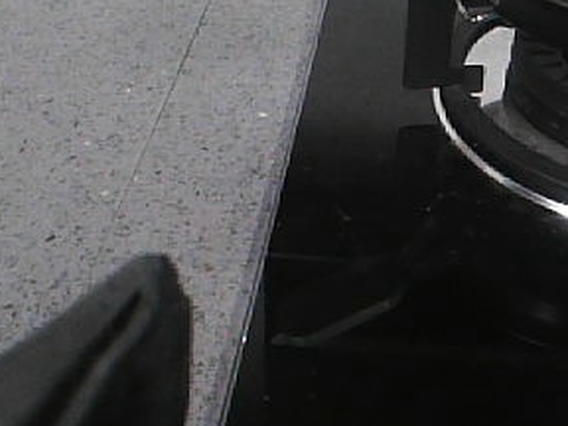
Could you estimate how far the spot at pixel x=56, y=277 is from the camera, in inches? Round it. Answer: Somewhere near 14in.
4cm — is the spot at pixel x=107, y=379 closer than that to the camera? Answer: no
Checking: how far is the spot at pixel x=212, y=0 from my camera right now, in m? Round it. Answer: I'd say 0.50m.
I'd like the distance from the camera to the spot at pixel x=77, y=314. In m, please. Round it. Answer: Roughly 0.10m from the viewpoint.
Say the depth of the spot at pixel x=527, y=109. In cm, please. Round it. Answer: Roughly 40cm from the viewpoint.
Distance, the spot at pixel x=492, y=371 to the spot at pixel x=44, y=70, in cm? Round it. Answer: Around 25cm.
